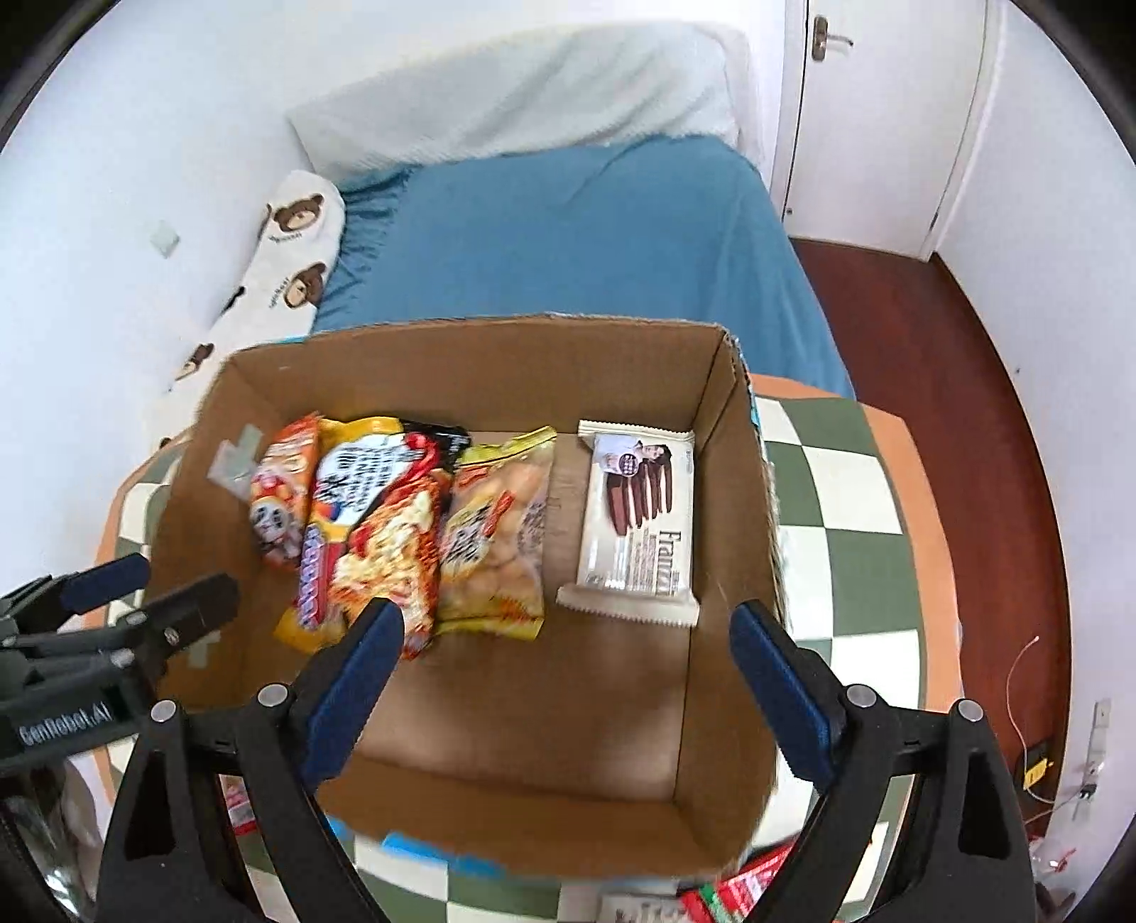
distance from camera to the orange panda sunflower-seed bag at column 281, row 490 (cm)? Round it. 25 cm
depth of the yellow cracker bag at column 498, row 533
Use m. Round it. 0.24 m
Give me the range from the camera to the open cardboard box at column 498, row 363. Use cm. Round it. 24 cm
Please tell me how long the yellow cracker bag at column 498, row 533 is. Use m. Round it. 0.11 m
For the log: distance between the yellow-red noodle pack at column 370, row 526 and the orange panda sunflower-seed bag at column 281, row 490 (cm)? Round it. 8 cm
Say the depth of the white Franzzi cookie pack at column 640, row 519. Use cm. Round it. 25 cm
